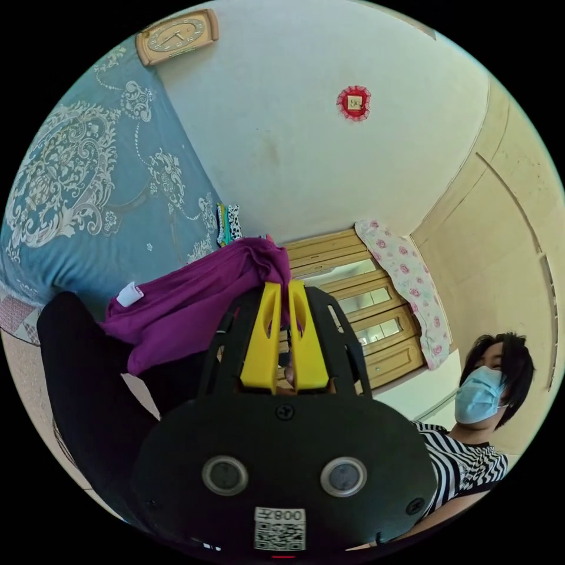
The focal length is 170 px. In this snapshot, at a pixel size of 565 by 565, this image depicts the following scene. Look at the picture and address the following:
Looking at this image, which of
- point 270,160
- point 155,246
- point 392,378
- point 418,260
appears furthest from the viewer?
point 418,260

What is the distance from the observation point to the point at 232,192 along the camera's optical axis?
3.555 ft

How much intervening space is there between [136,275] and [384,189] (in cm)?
194.0

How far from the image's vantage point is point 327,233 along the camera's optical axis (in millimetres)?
1876

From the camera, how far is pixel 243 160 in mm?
869

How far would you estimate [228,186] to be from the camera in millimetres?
1032

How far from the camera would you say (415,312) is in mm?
1306

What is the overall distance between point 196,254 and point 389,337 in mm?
1734

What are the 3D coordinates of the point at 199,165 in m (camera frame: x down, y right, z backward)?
(-0.731, -0.512, -0.755)

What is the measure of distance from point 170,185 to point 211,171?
53.0 cm

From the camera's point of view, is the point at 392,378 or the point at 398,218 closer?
the point at 392,378

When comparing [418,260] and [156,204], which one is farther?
[418,260]

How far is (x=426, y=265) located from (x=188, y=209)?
10.039 feet

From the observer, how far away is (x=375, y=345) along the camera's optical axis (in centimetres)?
140.8

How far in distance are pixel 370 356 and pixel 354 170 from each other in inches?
65.51

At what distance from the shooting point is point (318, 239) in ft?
5.993

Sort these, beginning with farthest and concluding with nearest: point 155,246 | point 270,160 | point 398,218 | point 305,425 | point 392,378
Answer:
1. point 398,218
2. point 392,378
3. point 270,160
4. point 155,246
5. point 305,425

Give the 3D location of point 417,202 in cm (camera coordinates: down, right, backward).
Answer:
(-108.2, 169.8, -153.1)

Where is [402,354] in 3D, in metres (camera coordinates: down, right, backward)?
(0.674, 1.186, -1.327)

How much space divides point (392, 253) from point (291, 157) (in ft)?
4.747

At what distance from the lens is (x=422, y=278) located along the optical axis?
1443 millimetres

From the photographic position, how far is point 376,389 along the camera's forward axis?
4.176 ft
